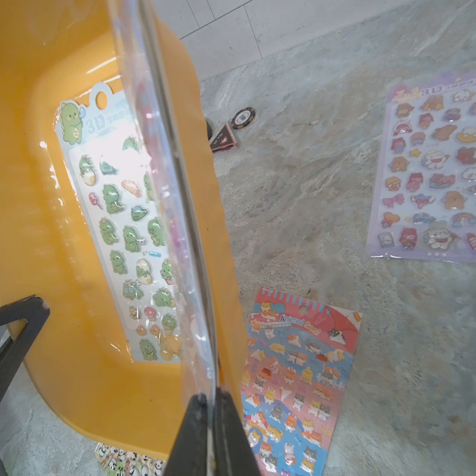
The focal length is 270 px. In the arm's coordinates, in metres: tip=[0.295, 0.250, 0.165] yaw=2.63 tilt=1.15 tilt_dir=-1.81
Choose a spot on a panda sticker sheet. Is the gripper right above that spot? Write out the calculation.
Panda sticker sheet: at (449, 210)
Going straight down, the gripper lands at: (317, 430)
Gap right in the picture ~ 0.137 m
Gap up in the picture ~ 0.139 m
Picture right, in the arm's axes = (cos(yaw), sin(yaw)) = (cos(2.63), sin(2.63)) = (-0.872, 0.490)
Picture up, in the arm's axes = (-sin(yaw), cos(yaw)) = (-0.490, -0.872)
Move = gap right * picture right + gap up * picture up = 0.137 * (-0.872, 0.490) + 0.139 * (-0.490, -0.872) = (-0.188, -0.054) m
New position = tip + move = (0.295, 0.250) + (-0.188, -0.054) = (0.107, 0.196) m
Length of the move = sqrt((-0.188)**2 + (-0.054)**2) = 0.196 m
Lined up (within 0.02 m)? 0.196 >= 0.02, so no
